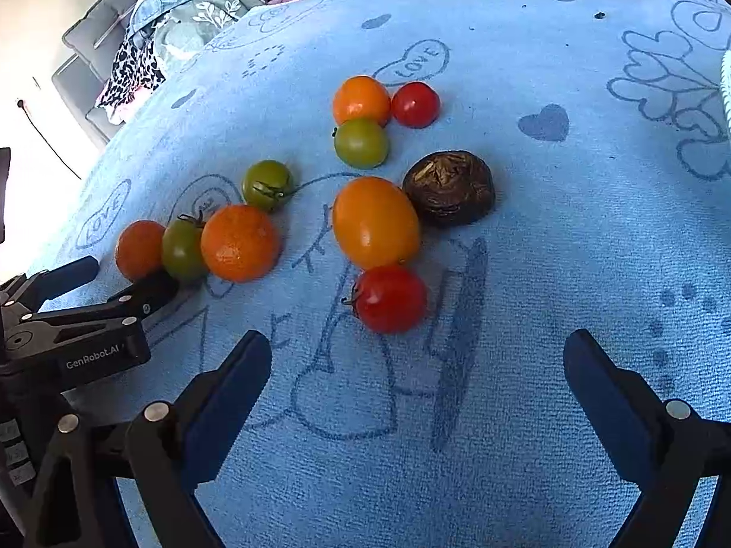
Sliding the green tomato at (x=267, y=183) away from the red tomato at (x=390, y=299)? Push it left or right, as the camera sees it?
left
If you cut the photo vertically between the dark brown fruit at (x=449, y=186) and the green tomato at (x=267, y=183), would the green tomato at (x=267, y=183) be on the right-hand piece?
no
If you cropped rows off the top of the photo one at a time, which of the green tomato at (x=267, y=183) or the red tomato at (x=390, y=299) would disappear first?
the green tomato
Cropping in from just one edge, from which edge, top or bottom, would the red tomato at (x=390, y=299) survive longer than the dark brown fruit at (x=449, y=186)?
top
